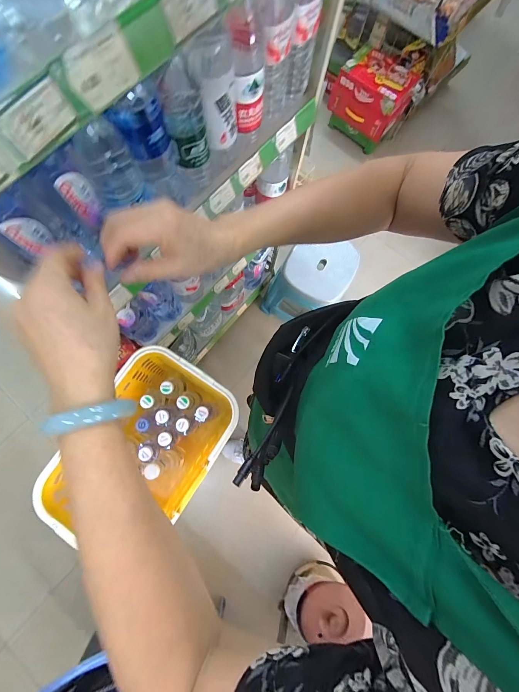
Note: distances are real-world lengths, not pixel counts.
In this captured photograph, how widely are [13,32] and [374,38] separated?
1.841m

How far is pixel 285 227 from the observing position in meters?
0.328

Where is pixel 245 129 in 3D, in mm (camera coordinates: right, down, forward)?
(-29, -374, 486)

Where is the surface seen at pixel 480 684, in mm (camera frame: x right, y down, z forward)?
(92, 142, 134)

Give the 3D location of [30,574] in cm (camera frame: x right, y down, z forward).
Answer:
(-94.1, 91.8, 113.5)

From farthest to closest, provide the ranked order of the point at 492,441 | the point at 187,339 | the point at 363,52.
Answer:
the point at 363,52 → the point at 187,339 → the point at 492,441

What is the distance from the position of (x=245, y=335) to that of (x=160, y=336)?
0.638 m

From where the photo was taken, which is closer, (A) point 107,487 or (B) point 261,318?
(A) point 107,487

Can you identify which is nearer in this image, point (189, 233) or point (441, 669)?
point (441, 669)

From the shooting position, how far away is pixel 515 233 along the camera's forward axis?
0.685 ft

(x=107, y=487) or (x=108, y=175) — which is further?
(x=108, y=175)

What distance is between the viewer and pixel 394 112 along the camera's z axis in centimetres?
147.3

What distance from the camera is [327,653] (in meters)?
0.189

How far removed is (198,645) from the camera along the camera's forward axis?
0.192m

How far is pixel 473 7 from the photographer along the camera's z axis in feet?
3.996

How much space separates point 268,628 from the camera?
43.84 inches

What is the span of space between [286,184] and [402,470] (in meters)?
0.788

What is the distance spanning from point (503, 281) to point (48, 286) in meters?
0.303

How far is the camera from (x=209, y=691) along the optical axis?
17.3 centimetres

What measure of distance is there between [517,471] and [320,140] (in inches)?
78.06

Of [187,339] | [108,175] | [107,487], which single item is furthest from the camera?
[187,339]

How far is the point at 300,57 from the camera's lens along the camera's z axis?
1.577 feet

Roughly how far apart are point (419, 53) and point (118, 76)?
1.933 meters
